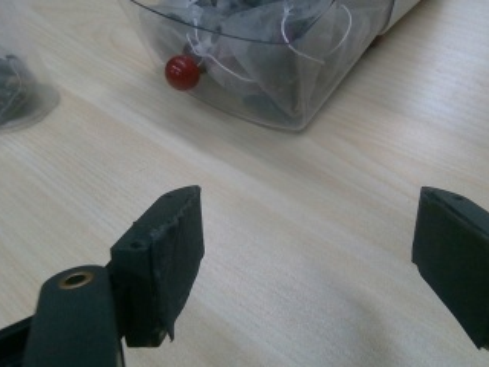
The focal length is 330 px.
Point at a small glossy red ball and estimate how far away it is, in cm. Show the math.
Location: (182, 69)
Edges: (165, 72), (199, 72)
Span in the image = 199 - 165 = 34 px
Real span ≈ 1.6 cm
Distance from the camera = focal length × real span / span in the image = 330 × 1.6 / 34 = 15.5 cm
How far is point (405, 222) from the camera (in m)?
0.15
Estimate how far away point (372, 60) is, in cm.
23.2
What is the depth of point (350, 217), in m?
0.15
